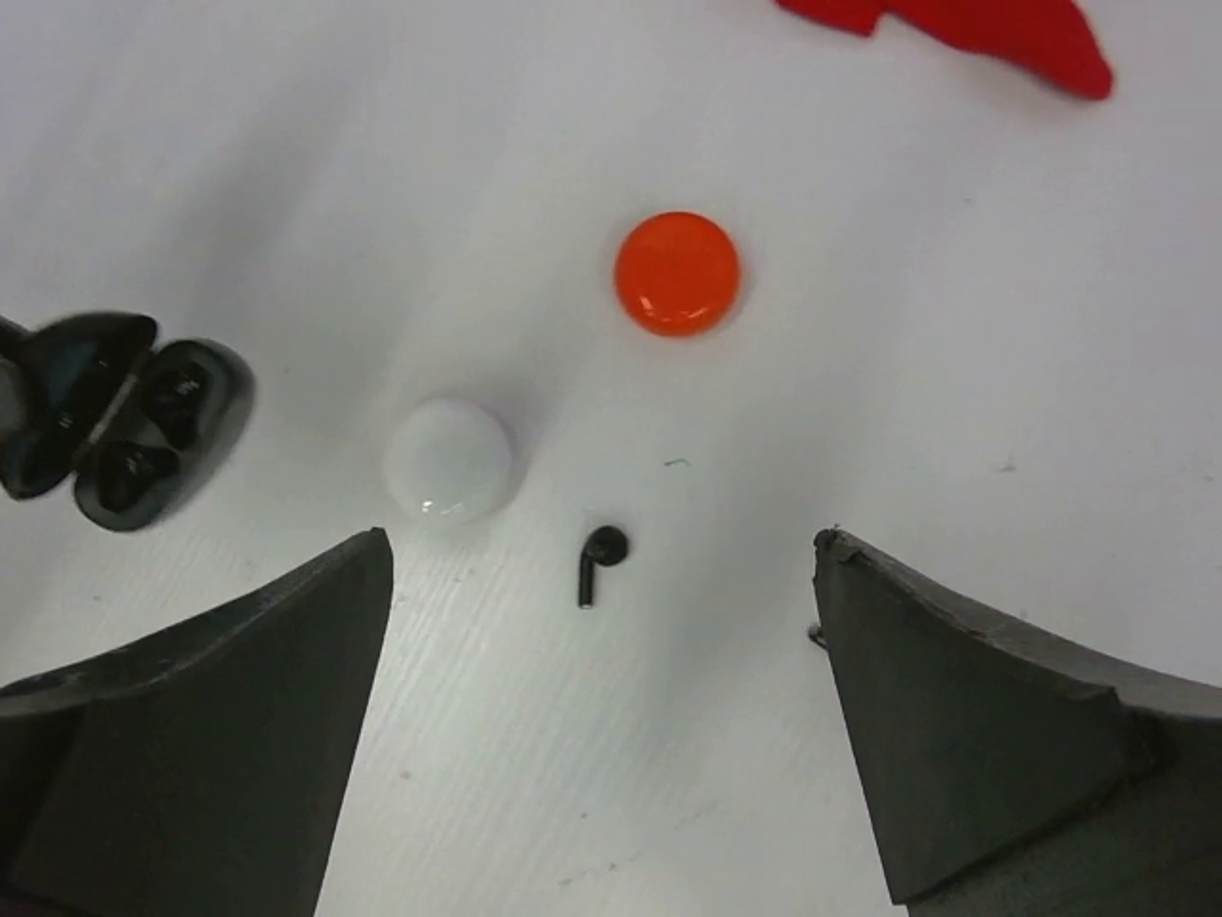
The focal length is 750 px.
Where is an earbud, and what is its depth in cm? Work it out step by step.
Location: (606, 558)
Endpoints: (578, 587), (619, 529)
Apparent size = sqrt((619 - 578)**2 + (587 - 529)**2) = 71 px
Actual size ~ 2.7 cm
Distance from the camera = focal length * actual size / apparent size = 750 * 2.7 / 71 = 28.5 cm
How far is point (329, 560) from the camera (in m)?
0.123
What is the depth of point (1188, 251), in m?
0.284
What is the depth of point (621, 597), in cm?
28.5
